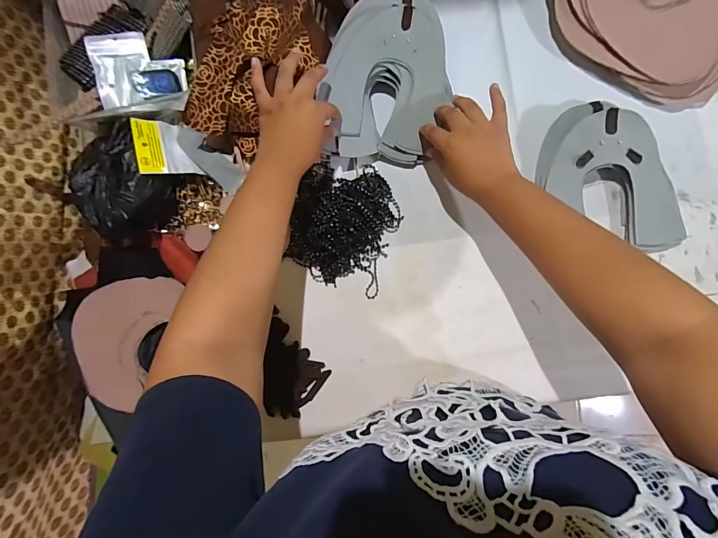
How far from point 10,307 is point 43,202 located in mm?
149

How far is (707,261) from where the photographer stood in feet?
1.468

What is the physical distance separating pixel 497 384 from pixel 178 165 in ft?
1.581

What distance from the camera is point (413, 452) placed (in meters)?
0.212

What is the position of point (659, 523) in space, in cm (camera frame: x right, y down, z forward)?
(12.5, 10.6, 15.3)

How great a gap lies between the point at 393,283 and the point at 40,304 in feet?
1.548

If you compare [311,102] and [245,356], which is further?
[311,102]

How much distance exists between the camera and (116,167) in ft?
1.451

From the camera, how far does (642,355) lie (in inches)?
10.46

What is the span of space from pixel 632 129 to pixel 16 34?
779mm

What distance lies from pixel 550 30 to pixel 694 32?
6.20 inches

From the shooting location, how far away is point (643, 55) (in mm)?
448

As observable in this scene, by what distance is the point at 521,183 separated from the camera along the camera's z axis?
14.62 inches

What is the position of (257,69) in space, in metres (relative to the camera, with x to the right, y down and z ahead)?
(-0.110, -0.217, 0.398)

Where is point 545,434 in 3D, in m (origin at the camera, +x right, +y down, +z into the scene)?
(0.108, 0.096, 0.213)

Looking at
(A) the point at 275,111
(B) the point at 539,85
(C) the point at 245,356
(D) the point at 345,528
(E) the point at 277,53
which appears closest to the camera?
(D) the point at 345,528

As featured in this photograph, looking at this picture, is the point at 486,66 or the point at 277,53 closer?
the point at 277,53

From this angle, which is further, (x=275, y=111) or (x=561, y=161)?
(x=561, y=161)

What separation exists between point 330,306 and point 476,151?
0.255m

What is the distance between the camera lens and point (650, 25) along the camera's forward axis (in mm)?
441

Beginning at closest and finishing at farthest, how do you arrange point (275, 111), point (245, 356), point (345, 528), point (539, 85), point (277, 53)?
point (345, 528) → point (245, 356) → point (275, 111) → point (277, 53) → point (539, 85)

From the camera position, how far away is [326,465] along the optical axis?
8.49 inches

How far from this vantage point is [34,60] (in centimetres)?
50.0
